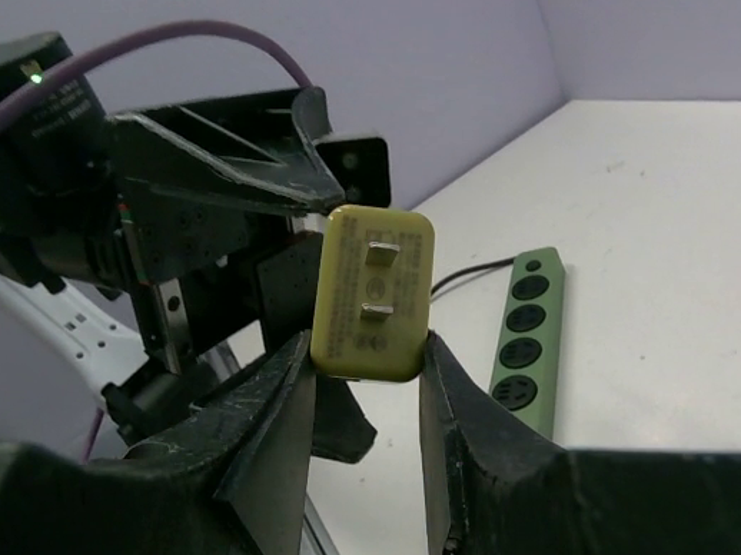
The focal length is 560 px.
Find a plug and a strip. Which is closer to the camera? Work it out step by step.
Plug: pixel (374, 292), depth: about 12.8 cm
Strip: pixel (531, 321), depth: about 49.5 cm
Comparison: 12.8 < 49.5
Closer: plug
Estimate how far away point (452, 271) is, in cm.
68.5
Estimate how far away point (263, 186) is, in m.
0.155
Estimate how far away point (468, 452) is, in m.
0.074
